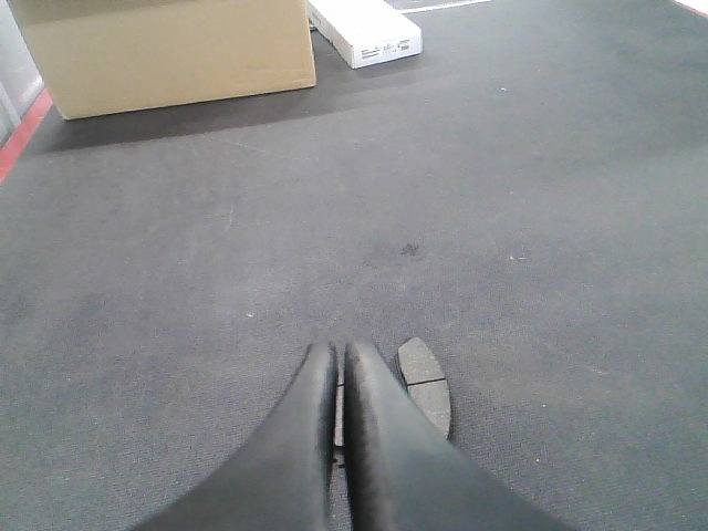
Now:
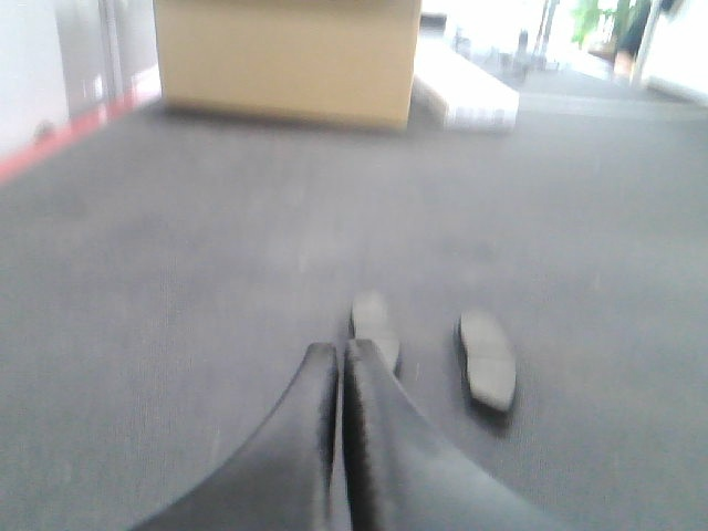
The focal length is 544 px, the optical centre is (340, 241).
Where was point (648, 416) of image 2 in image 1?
[562, 405]
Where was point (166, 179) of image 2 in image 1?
[95, 237]
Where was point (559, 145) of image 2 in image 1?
[466, 71]
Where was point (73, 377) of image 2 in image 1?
[79, 513]
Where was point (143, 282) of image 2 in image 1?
[109, 383]
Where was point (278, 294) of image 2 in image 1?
[234, 360]
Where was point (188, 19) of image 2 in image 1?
[59, 33]
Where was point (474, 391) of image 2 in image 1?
hidden
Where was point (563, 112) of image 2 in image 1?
[467, 16]
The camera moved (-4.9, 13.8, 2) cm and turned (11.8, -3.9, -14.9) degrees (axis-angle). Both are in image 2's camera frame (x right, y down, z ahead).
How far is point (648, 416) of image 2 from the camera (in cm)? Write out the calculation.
Match in image 1: (562, 405)
Lens distortion: small
Without the rotation = (562, 405) rotated by (-11.8, 3.9, 14.9) degrees = (559, 610)
Shift in y = 610 - 416 = 194 px
Pixels from centre = 610 - 241 = 369 px
Depth = (focal length * move down - pixels from centre * move ahead) / shift = (544 * 13.8 - 369 * 2) / 194 = (7507.2 - 738) / 194 = 6769.2 / 194 = 34.9 cm
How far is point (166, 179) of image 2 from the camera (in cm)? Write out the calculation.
Match in image 1: (95, 237)
Lens distortion: small
Without the rotation = (95, 237) rotated by (-11.8, 3.9, 14.9) degrees = (131, 290)
Shift in y = 290 - 179 = 111 px
Pixels from centre = 290 - 241 = 49 px
Depth = (focal length * move down - pixels from centre * move ahead) / shift = (544 * 13.8 - 49 * 2) / 111 = (7507.2 - 98) / 111 = 7409.2 / 111 = 66.7 cm
